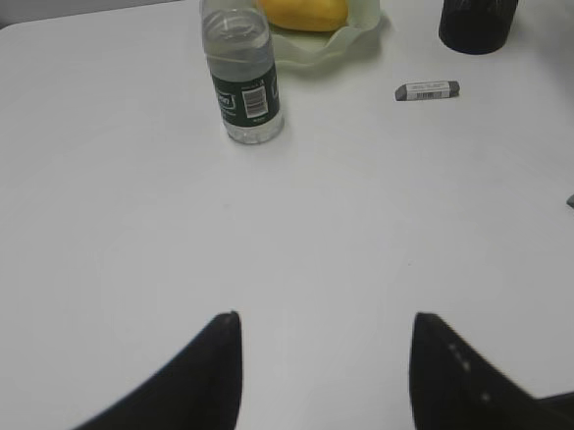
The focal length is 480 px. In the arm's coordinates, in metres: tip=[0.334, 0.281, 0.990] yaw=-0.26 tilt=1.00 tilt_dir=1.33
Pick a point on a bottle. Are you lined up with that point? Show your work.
Bottle: at (236, 33)
Spot straight below the gripper: below the picture
Offset right in the picture: about -0.074 m
Offset up in the picture: about 0.317 m
Picture right, in the arm's axes = (cos(yaw), sin(yaw)) = (cos(-0.26), sin(-0.26)) = (0.966, -0.257)
Picture up, in the arm's axes = (-sin(yaw), cos(yaw)) = (0.257, 0.966)
Move = offset right * picture right + offset up * picture up = -0.074 * (0.966, -0.257) + 0.317 * (0.257, 0.966) = (0.010, 0.325) m
New position = tip + move = (0.334, 0.281) + (0.010, 0.325) = (0.344, 0.606) m
Length of the move = sqrt(0.010^2 + 0.325^2) = 0.325 m
Lined up (within 0.02 m)? 0.325 >= 0.02, so no
